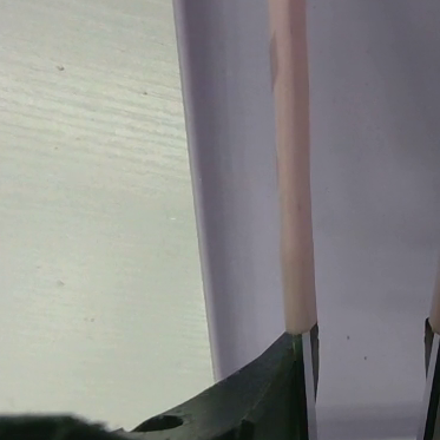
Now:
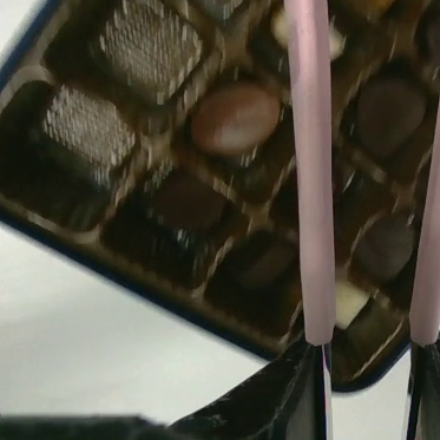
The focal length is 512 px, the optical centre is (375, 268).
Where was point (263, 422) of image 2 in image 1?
on the gripper
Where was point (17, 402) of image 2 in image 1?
out of view
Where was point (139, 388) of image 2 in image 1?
out of view
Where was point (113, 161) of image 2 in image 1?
out of view
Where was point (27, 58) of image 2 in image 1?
out of view
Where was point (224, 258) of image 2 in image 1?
out of view
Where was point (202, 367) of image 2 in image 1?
out of view
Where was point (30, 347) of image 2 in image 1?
out of view
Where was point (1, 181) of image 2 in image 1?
out of view
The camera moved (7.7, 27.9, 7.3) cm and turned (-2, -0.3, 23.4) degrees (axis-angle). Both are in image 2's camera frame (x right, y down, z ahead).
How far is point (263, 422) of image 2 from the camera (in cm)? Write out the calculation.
In image 1: it moves with the camera, so can't triangulate
Depth by eye ≈ 7.4 cm
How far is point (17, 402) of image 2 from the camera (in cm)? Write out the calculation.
In image 1: out of view, so can't triangulate
Depth by eye ≈ 25.1 cm
